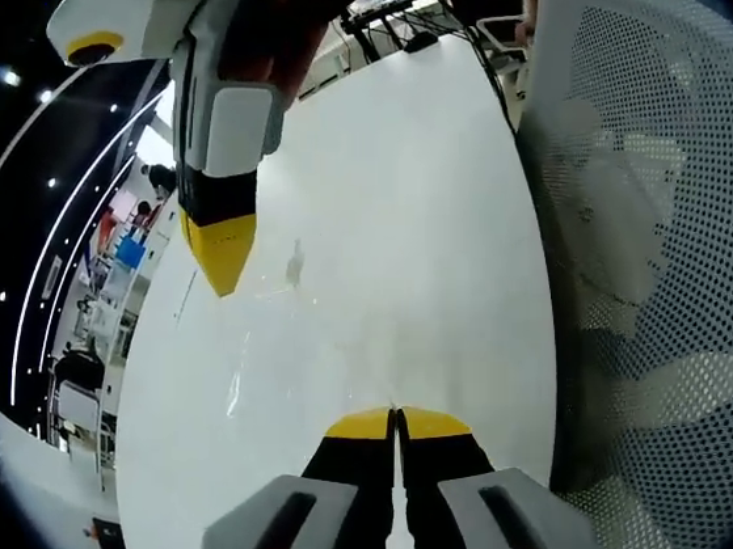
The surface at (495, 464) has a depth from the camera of 12 cm.
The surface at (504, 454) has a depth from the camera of 12 cm.
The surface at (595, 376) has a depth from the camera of 11 cm.
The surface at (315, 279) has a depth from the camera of 27 cm.
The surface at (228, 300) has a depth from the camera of 36 cm.
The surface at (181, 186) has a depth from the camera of 10 cm.
